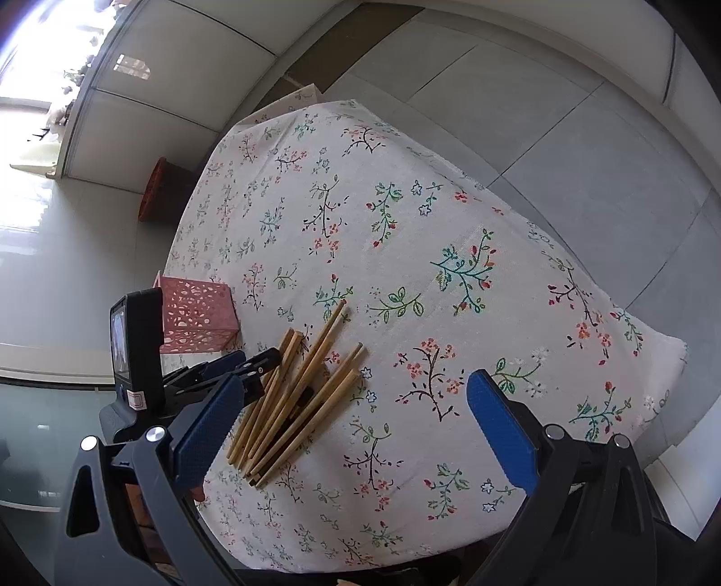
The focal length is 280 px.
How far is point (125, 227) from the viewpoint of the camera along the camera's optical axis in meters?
0.768

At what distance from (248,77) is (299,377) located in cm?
114.6

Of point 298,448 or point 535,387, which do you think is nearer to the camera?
point 535,387

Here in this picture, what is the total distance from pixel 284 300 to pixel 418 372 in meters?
0.152

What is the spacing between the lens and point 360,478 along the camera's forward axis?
7.88 inches

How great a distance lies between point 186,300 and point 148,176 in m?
1.073

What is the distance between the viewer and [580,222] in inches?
12.33

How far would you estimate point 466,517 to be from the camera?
0.144 meters

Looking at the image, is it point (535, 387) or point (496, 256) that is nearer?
point (535, 387)

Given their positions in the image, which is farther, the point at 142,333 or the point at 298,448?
the point at 298,448

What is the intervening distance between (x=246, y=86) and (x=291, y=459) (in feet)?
3.995

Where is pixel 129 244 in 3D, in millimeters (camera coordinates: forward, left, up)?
(753, 831, 197)

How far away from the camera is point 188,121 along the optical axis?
0.794m

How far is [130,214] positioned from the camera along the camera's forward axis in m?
0.816

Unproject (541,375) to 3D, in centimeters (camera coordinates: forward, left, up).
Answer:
(13.4, -11.1, -4.7)

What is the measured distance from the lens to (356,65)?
618mm

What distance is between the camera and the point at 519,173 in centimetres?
37.4

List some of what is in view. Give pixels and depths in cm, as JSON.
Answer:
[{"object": "pink perforated square holder", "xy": [198, 315], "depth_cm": 28.2}, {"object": "floral tablecloth", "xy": [406, 270], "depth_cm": 19.6}]
